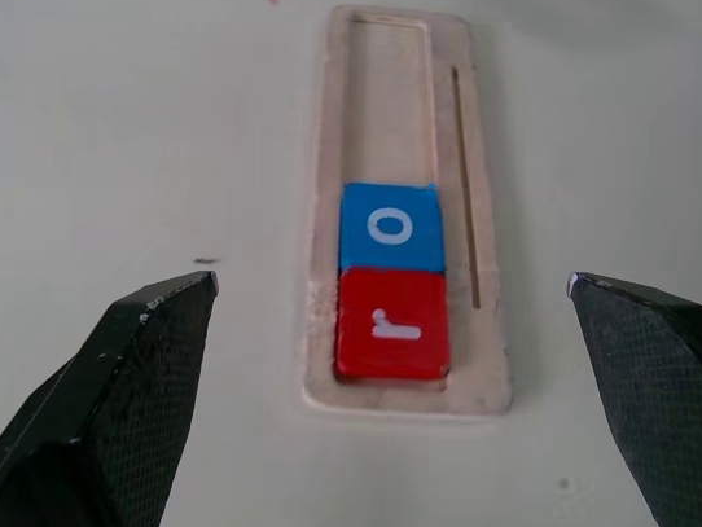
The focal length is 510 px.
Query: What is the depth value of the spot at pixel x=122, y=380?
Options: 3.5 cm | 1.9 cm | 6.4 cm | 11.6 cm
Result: 6.4 cm
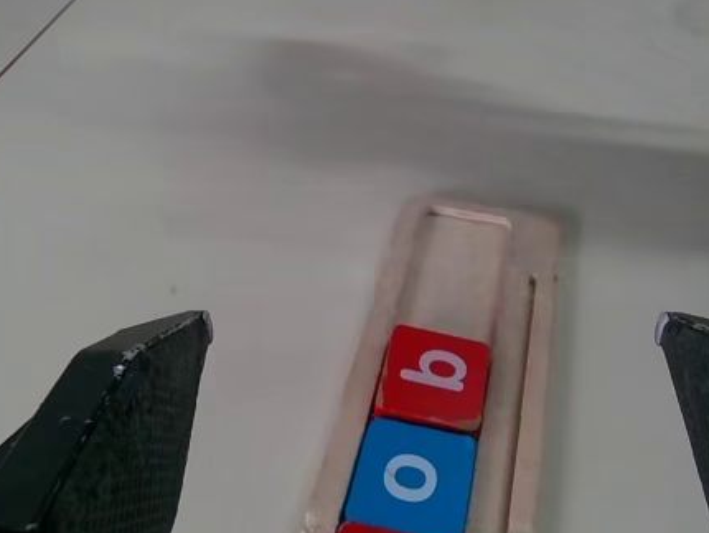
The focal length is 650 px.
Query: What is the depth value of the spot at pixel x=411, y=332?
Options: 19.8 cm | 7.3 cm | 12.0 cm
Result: 19.8 cm
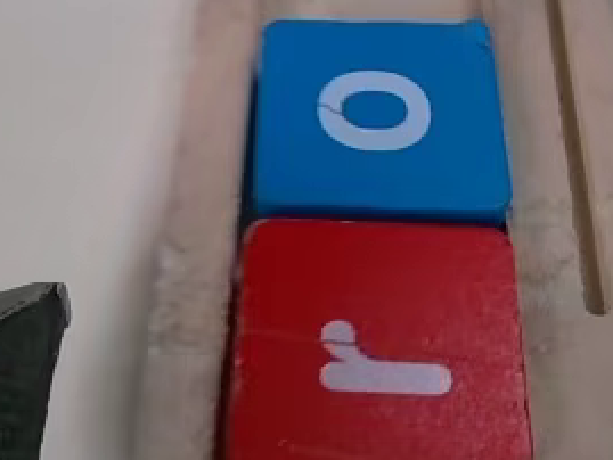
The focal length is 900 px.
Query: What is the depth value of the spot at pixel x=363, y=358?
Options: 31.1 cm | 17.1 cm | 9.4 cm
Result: 9.4 cm
